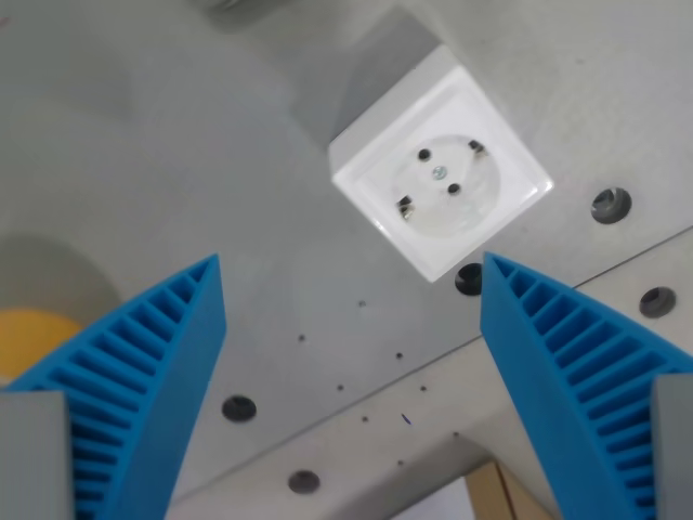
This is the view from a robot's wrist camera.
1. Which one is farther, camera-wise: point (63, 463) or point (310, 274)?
point (310, 274)
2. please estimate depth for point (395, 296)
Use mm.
approximately 321 millimetres
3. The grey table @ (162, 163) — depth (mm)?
approximately 288 millimetres
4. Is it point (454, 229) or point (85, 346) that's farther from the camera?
point (454, 229)
